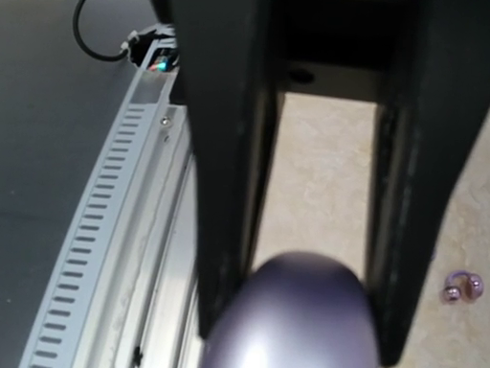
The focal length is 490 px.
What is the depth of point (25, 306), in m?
0.339
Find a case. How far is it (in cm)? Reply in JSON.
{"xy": [291, 340], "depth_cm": 6.8}
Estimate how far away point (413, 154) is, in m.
0.082
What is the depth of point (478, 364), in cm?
31.2
